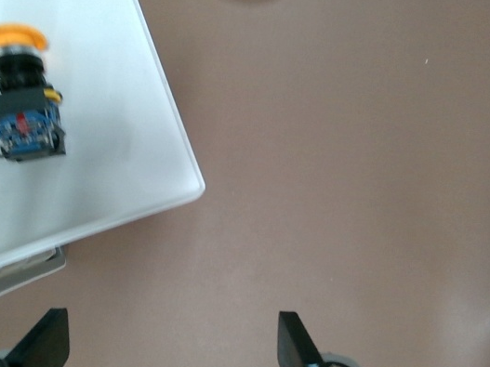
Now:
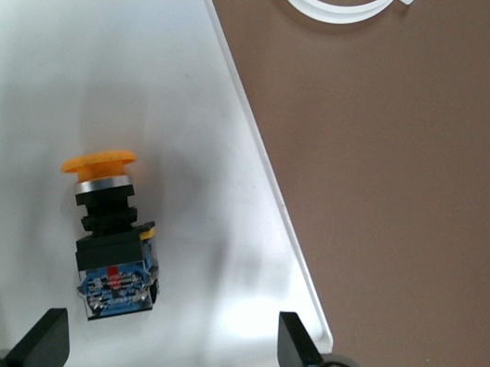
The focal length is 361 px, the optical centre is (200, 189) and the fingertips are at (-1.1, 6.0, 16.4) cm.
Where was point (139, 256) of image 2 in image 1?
[43, 106]
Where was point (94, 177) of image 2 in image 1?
[7, 45]
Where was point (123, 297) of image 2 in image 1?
[28, 139]
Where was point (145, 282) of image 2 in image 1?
[47, 127]
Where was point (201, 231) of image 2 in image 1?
[101, 105]
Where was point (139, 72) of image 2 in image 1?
out of view
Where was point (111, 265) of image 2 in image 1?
[19, 112]
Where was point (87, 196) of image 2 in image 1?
[2, 60]
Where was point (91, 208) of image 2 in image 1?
[5, 70]
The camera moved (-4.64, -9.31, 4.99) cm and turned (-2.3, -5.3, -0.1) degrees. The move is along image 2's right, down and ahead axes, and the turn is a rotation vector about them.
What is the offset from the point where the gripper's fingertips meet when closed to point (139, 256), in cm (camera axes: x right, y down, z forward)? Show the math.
In image 1: (43, 106)
Lens distortion: small
Without the rotation = (43, 106) rotated by (2.3, 5.3, 0.1) degrees = (80, 94)
Shift in y = 94 - 256 = -162 px
Pixels from centre = 94 - 189 = -95 px
Depth = (focal length · move down - pixels from centre · move ahead) / shift = (361 · (-9.31) - (-95) · 4.99) / (-162) = (-3360.91 - (-474.05)) / (-162) = -2886.86 / (-162) = 17.8 cm
Right of the camera = (x - centre x) · depth / focal length = (139 - 200) · 17.8 / 361 = -3.0 cm
Down from the camera = (y - centre y) · depth / focal length = (256 - 189) · 17.8 / 361 = 3.3 cm
From the fingertips = (right, down, depth) - fingertips = (-3.0, 3.3, 17.8) - (-1.1, 6.0, 16.4) = (-1.9, -2.7, 1.4) cm
Would the fingertips close on that exact spot? no
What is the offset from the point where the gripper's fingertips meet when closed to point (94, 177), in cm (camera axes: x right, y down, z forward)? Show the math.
In image 1: (7, 45)
Lens distortion: small
Without the rotation = (7, 45) rotated by (2.3, 5.3, 0.1) degrees = (46, 34)
Shift in y = 34 - 177 = -143 px
Pixels from centre = 34 - 189 = -155 px
Depth = (focal length · move down - pixels from centre · move ahead) / shift = (361 · (-9.31) - (-155) · 4.99) / (-143) = (-3360.91 - (-773.45)) / (-143) = -2587.46 / (-143) = 18.1 cm
Right of the camera = (x - centre x) · depth / focal length = (94 - 200) · 18.1 / 361 = -5.3 cm
Down from the camera = (y - centre y) · depth / focal length = (177 - 189) · 18.1 / 361 = -0.6 cm
From the fingertips = (right, down, depth) - fingertips = (-5.3, -0.6, 18.1) - (-1.1, 6.0, 16.4) = (-4.2, -6.6, 1.7) cm
Would the fingertips close on that exact spot? no
